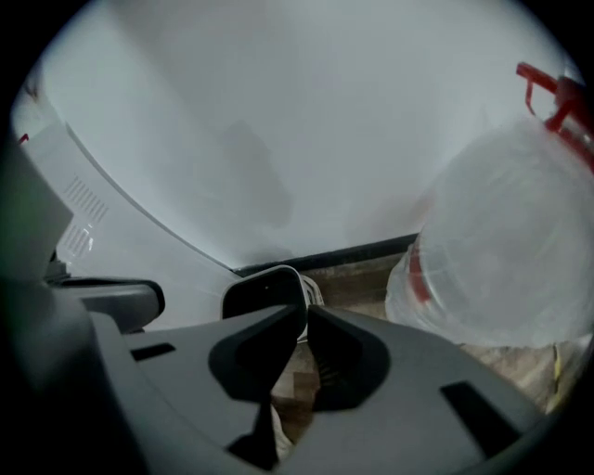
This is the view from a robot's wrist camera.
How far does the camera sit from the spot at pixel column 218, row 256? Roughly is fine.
That's 18 inches.
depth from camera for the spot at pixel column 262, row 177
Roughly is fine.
The depth is 9 inches.
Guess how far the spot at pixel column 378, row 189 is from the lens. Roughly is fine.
9 inches, roughly.
